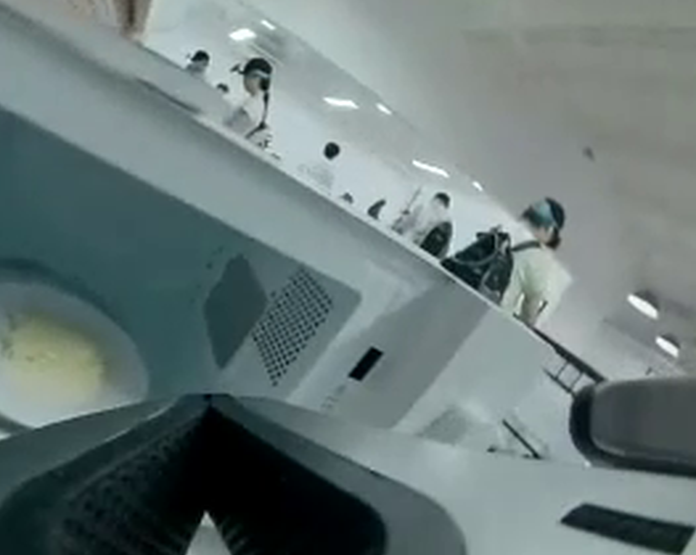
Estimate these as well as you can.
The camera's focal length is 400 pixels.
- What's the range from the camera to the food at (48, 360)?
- 9.3 in
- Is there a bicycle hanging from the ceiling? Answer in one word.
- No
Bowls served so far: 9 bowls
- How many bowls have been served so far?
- 9 bowls
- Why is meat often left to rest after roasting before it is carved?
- Resting helps the meat hold on to its juices when it is cut.
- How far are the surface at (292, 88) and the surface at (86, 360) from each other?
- 147.8 in
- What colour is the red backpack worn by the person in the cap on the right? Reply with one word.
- Black
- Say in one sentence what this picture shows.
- A tilted, blurry view from a gripper shows a pale surface with a round white item holding something yellowish, and several people in a bright room beyond a partition.
